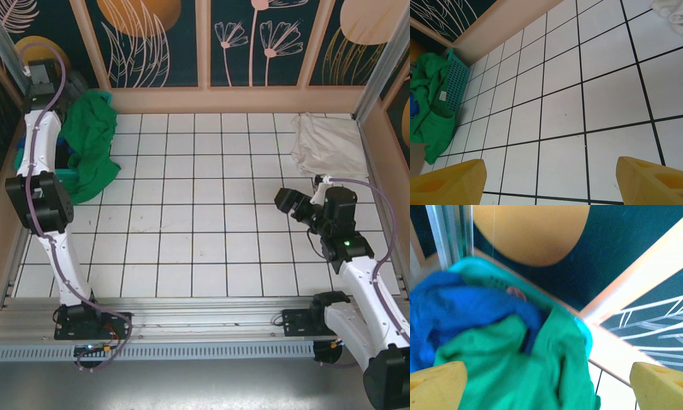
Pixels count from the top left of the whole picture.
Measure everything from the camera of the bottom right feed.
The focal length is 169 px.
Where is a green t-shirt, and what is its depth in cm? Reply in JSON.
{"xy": [525, 375], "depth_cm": 16.9}
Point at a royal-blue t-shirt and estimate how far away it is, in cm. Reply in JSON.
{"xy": [461, 309], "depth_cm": 19.0}
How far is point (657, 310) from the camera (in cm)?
22.9
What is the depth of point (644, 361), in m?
0.315
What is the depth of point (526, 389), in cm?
16.5
